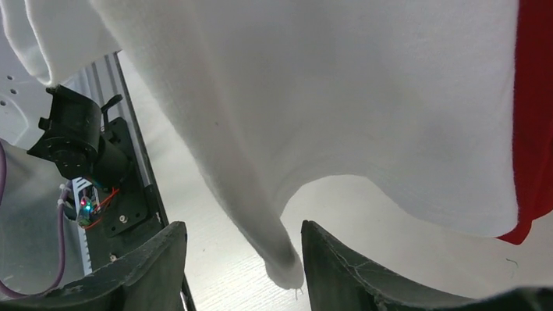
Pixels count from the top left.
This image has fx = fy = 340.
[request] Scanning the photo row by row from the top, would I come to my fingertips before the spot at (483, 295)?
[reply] yes
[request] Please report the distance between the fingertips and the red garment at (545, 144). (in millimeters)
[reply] 162 millimetres
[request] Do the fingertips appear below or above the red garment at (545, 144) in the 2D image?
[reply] below
